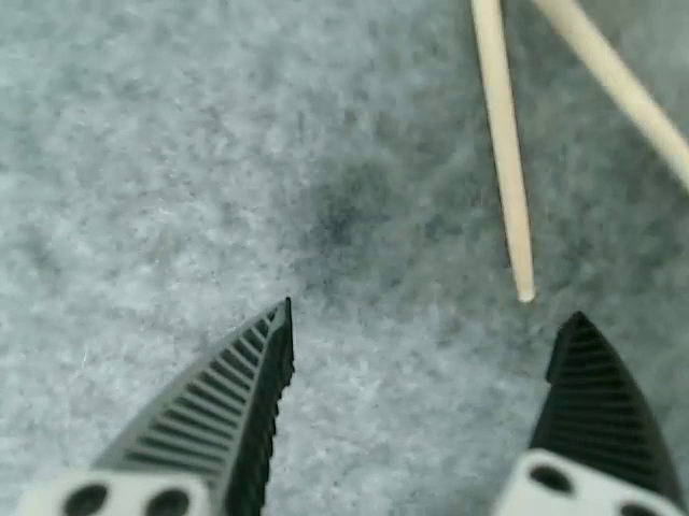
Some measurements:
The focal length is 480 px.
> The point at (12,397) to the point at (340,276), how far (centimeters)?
10.9 centimeters
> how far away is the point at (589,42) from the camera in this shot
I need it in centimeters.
11.4 centimeters
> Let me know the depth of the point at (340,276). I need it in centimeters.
13.6 centimeters
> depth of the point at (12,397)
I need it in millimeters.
150 millimeters
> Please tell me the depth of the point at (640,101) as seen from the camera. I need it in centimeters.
12.1 centimeters
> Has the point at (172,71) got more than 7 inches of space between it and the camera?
No
